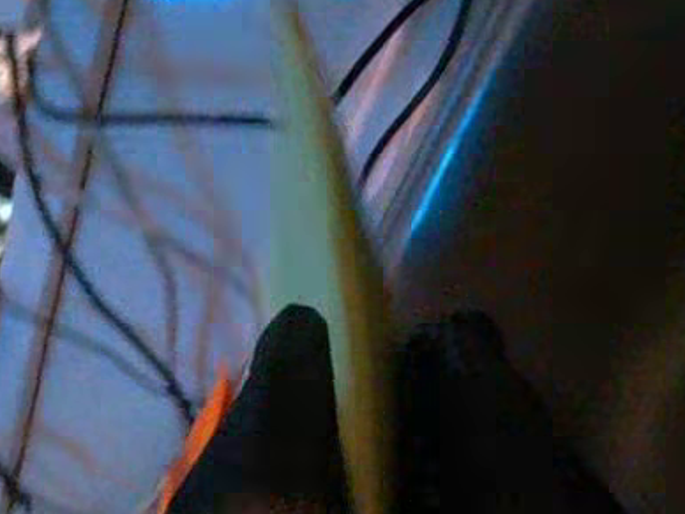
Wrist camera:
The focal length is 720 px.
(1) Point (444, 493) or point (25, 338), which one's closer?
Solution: Point (444, 493).
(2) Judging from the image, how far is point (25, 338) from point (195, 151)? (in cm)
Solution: 21.4 cm.
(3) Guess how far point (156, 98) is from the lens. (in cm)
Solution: 46.1 cm.
